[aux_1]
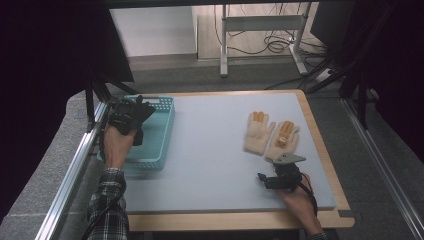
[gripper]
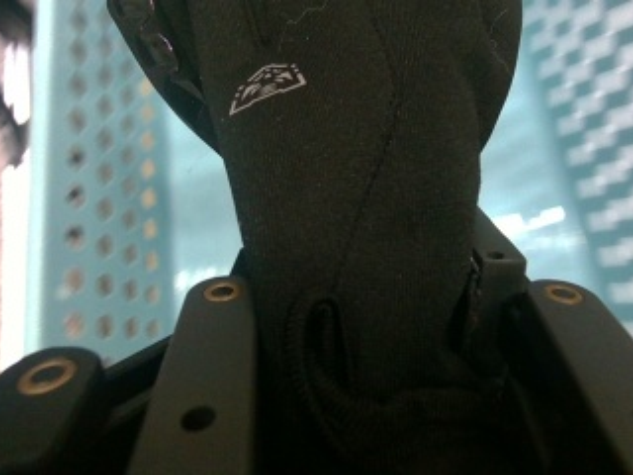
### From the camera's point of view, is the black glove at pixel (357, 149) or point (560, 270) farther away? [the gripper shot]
Point (560, 270)

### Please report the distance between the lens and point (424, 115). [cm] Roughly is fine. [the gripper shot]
8 cm

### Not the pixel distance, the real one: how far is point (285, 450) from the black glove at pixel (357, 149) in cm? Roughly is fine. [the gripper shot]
5 cm

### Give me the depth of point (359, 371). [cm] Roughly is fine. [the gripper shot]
7 cm

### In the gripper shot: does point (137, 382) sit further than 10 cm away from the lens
No

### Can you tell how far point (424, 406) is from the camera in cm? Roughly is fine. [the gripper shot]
7 cm

